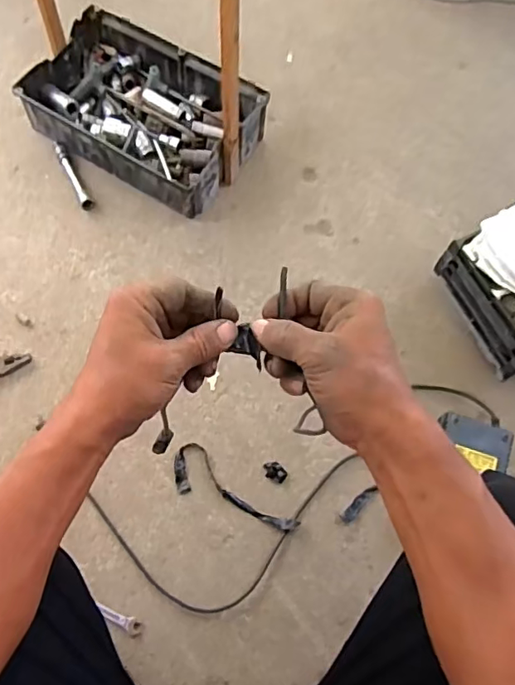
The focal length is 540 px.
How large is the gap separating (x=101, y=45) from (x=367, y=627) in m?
0.961

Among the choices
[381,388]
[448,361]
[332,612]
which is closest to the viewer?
[381,388]

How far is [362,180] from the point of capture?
0.919 metres

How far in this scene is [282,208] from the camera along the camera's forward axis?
89.6 centimetres

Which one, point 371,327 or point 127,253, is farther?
point 127,253

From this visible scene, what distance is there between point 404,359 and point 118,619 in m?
0.525

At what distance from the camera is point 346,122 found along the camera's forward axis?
95.8 centimetres

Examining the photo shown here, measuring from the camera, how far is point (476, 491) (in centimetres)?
33.3

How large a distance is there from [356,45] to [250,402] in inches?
25.07

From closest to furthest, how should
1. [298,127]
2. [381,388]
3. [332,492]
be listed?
[381,388] < [332,492] < [298,127]

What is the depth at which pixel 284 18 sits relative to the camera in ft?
3.396

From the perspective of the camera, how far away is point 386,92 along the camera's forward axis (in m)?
0.977

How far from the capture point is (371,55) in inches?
39.57

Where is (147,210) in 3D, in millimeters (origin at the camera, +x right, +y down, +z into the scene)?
(-177, -193, 872)

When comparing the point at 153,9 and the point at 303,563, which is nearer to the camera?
the point at 303,563

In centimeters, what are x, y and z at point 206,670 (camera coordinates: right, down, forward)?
(-6.2, 41.0, 60.1)

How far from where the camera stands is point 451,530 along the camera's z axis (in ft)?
1.067

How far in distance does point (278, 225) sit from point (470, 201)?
287 mm

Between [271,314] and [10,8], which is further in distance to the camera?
[10,8]

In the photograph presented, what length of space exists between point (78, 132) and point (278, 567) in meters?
0.709

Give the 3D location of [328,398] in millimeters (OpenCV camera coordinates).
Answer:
(44, 40, 351)

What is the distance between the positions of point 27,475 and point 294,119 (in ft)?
2.628

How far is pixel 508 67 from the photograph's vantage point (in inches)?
39.28
